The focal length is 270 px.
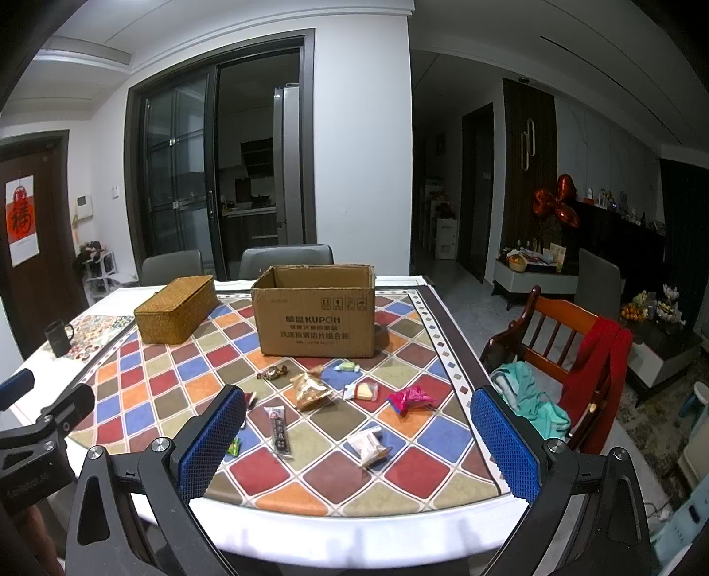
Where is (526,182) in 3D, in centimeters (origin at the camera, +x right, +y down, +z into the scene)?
(160.5, -117.9, 207.1)

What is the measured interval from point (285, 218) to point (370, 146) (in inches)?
30.61

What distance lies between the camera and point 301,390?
0.410 m

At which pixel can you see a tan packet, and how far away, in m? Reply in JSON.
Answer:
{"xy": [313, 390], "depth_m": 0.407}

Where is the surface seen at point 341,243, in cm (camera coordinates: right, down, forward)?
(-10.4, -38.1, 164.6)

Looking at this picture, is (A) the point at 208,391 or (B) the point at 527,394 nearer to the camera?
(A) the point at 208,391

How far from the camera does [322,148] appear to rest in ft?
4.579

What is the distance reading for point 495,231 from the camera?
2503 mm

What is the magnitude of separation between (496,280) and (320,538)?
2720mm

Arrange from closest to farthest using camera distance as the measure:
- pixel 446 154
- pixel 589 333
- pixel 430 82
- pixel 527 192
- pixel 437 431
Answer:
pixel 437 431, pixel 589 333, pixel 527 192, pixel 430 82, pixel 446 154

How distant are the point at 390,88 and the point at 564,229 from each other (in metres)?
2.136

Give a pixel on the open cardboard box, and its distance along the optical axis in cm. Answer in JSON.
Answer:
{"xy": [315, 328], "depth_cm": 49.9}

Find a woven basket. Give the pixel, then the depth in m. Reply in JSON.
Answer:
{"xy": [175, 315], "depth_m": 0.541}

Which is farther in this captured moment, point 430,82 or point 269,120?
point 269,120

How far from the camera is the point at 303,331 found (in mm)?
502

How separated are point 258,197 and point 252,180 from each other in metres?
0.280

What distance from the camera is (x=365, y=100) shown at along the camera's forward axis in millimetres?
1268

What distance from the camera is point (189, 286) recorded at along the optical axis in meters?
0.673

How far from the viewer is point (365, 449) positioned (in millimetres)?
309

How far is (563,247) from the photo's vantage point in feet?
6.795

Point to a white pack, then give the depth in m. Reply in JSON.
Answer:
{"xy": [370, 448], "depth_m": 0.308}

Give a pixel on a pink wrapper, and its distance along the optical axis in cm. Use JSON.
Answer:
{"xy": [410, 398], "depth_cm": 38.8}
